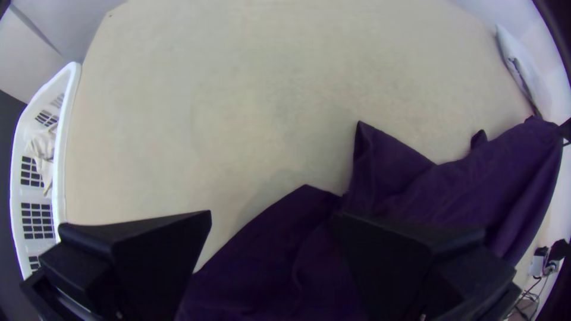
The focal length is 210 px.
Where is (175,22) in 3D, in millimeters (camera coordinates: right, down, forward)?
(-120, -179, 192)

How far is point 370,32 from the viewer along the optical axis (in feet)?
0.598

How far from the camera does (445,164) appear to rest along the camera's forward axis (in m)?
0.149

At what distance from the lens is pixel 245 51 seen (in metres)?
0.179

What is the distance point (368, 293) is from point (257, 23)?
247 millimetres

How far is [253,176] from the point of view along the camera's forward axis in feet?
0.523

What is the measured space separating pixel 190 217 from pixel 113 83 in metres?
0.221

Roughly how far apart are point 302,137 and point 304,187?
0.041 m

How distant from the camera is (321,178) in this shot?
0.158 metres

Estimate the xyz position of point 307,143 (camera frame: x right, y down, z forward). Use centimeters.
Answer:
(2.9, -1.7, 16.3)

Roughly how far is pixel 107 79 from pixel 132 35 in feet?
0.240

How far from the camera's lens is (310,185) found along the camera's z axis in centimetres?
15.6

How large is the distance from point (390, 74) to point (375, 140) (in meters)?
0.090

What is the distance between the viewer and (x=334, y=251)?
0.140 m

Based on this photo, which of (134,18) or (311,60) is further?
(134,18)

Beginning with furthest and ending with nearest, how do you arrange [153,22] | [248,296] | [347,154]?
1. [153,22]
2. [347,154]
3. [248,296]

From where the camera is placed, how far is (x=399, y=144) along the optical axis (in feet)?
0.495

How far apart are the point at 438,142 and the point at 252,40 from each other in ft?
0.719

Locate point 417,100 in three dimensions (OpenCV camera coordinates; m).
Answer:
(0.153, -0.068, 0.168)

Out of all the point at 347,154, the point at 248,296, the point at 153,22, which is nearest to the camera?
the point at 248,296

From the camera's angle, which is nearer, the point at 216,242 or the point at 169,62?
the point at 216,242

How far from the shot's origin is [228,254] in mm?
145

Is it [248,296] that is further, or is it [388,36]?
[388,36]
